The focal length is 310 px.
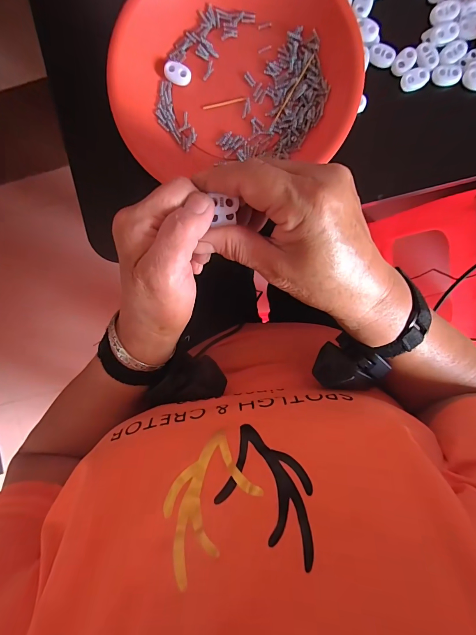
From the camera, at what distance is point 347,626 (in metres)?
0.131

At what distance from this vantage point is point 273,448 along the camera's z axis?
18.7cm

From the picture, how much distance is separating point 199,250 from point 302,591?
0.612ft

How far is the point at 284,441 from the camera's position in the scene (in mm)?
190

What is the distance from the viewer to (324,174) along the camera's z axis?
16.6cm

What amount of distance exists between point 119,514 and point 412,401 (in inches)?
9.89

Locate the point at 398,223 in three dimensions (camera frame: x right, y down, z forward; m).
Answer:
(0.368, -0.214, 0.720)

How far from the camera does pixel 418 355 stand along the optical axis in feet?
0.804

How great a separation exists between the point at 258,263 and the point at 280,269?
1.5cm

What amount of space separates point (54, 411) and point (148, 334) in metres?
0.157

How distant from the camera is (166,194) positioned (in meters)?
0.184

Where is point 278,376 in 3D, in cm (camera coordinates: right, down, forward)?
(3.5, 5.1, 26.9)

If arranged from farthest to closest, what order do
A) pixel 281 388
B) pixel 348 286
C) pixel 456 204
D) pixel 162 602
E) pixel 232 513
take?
pixel 456 204
pixel 281 388
pixel 348 286
pixel 232 513
pixel 162 602

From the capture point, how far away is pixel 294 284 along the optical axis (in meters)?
0.192

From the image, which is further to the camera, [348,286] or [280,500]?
[348,286]

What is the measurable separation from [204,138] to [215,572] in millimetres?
302

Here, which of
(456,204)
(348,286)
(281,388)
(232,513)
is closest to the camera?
(232,513)

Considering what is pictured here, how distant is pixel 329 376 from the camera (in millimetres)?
235

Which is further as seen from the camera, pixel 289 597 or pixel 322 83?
pixel 322 83

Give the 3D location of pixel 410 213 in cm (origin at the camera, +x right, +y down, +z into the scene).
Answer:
(37.8, -22.9, 69.1)

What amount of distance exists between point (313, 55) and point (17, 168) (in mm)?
1224

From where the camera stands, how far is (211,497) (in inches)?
6.81

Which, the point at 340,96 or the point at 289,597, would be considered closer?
the point at 289,597
